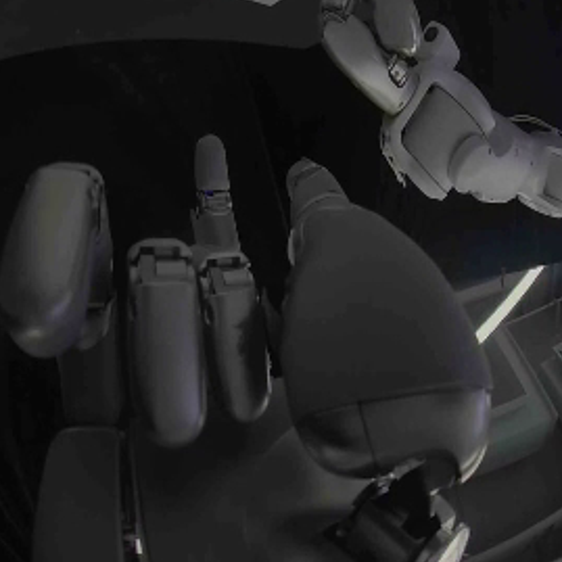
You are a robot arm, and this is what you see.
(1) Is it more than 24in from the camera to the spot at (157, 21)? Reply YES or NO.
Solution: NO
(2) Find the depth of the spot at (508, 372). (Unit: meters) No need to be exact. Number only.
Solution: 1.96
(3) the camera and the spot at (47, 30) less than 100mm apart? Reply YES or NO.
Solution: NO
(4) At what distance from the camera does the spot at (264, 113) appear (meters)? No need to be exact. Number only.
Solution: 0.89
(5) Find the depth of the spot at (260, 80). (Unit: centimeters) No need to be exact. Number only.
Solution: 84
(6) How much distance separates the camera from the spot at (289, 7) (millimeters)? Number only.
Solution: 384
